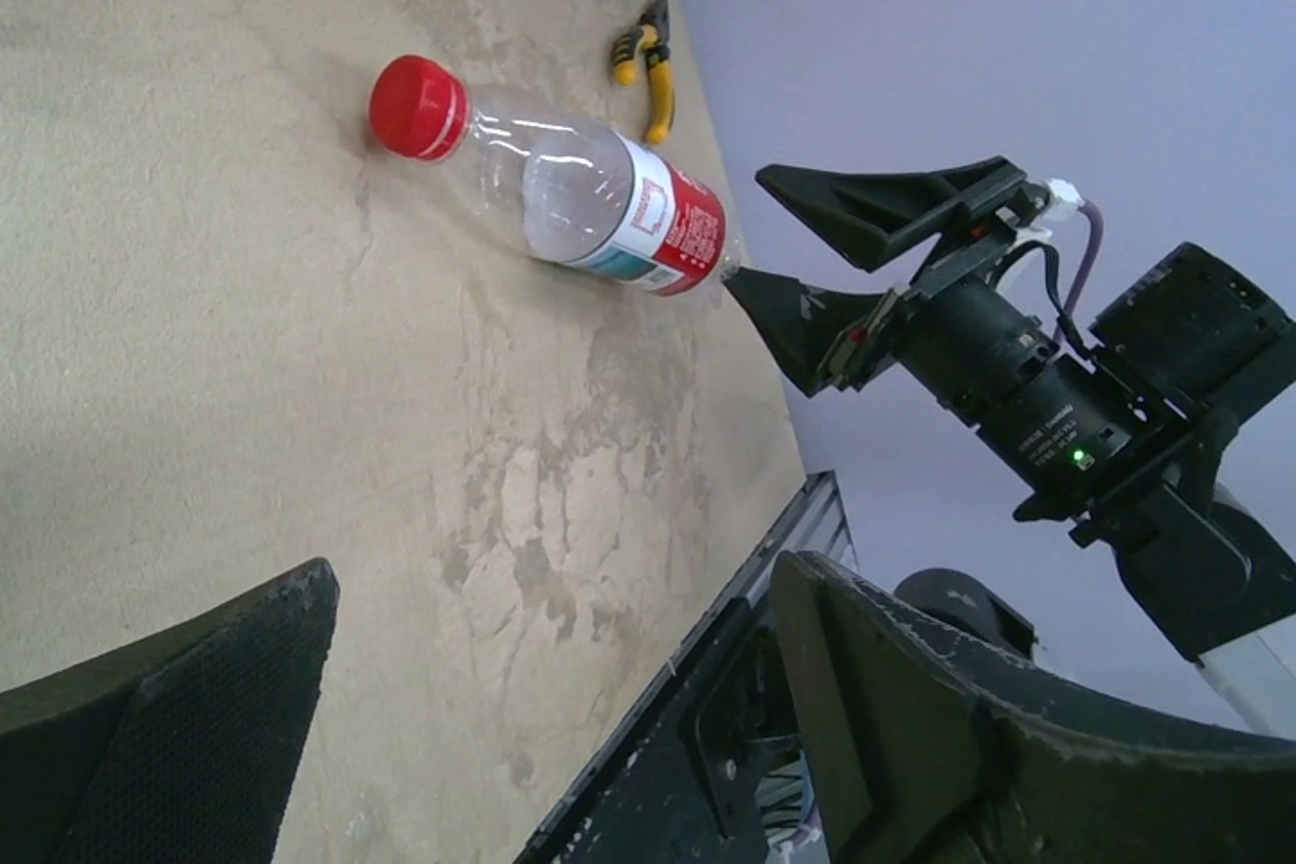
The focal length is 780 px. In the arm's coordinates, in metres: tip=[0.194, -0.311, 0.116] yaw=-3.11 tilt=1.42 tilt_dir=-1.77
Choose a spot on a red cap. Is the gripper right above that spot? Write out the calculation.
Red cap: pixel (418, 103)
Spot straight below the gripper: (230, 627)
Gap right in the picture ~ 0.006 m
Gap up in the picture ~ 0.176 m
Picture right, in the arm's axes = (cos(yaw), sin(yaw)) = (cos(-3.11), sin(-3.11)) = (-1.000, -0.032)
Picture up, in the arm's axes = (-sin(yaw), cos(yaw)) = (0.032, -1.000)
Move = gap right * picture right + gap up * picture up = 0.006 * (-1.000, -0.032) + 0.176 * (0.032, -1.000) = (0.000, -0.176) m
New position = tip + move = (0.194, -0.311) + (0.000, -0.176) = (0.194, -0.487) m
Length of the move = sqrt(0.000**2 + (-0.176)**2) = 0.176 m
Lined up (within 0.02 m)? 0.176 >= 0.02, so no
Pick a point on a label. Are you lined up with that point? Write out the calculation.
Label: pixel (661, 251)
Spot straight below the gripper: (230, 627)
Gap right in the picture ~ 0.144 m
Gap up in the picture ~ 0.201 m
Picture right, in the arm's axes = (cos(yaw), sin(yaw)) = (cos(-3.11), sin(-3.11)) = (-1.000, -0.032)
Picture up, in the arm's axes = (-sin(yaw), cos(yaw)) = (0.032, -1.000)
Move = gap right * picture right + gap up * picture up = 0.144 * (-1.000, -0.032) + 0.201 * (0.032, -1.000) = (-0.138, -0.206) m
New position = tip + move = (0.194, -0.311) + (-0.138, -0.206) = (0.056, -0.517) m
Length of the move = sqrt((-0.138)**2 + (-0.206)**2) = 0.248 m
Lined up (within 0.02 m)? 0.248 >= 0.02, so no
